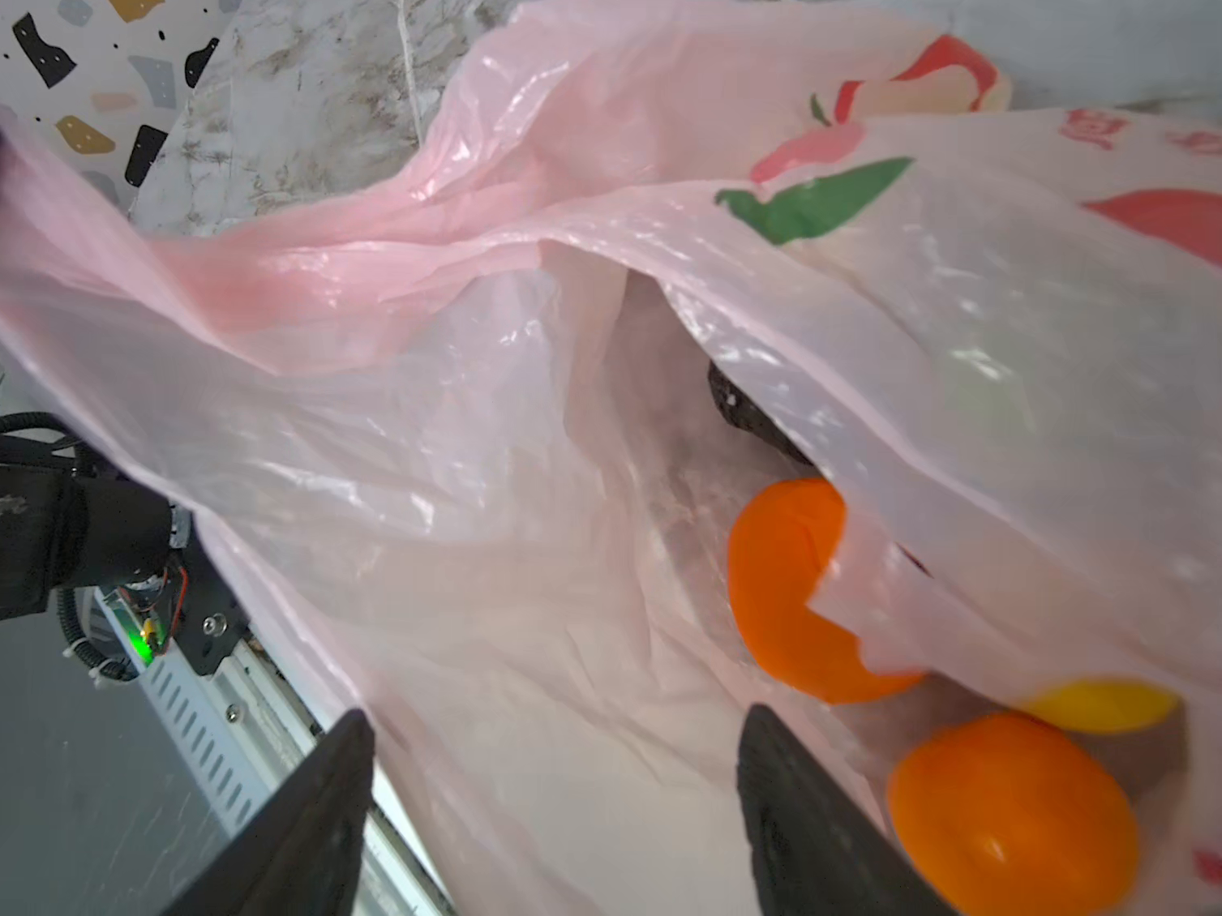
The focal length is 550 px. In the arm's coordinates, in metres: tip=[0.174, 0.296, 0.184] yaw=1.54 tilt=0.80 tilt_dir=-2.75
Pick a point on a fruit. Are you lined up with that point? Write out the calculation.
Fruit: pixel (1014, 823)
Where the gripper would land if lowered vertically: (702, 641)
Offset right in the picture ≈ 0.091 m
Offset up in the picture ≈ -0.035 m
Picture right, in the arm's axes = (cos(yaw), sin(yaw)) = (cos(1.54), sin(1.54)) = (0.031, 1.000)
Picture up, in the arm's axes = (-sin(yaw), cos(yaw)) = (-1.000, 0.031)
Move = offset right × picture right + offset up × picture up = 0.091 × (0.031, 1.000) + (-0.035) × (-1.000, 0.031) = (0.038, 0.090) m
Target = tip + move = (0.174, 0.296) + (0.038, 0.090) = (0.212, 0.386) m
Distance to move = √(0.038² + 0.090²) = 0.098 m
Lined up (within 0.02 m)? 0.098 ≥ 0.02, so no
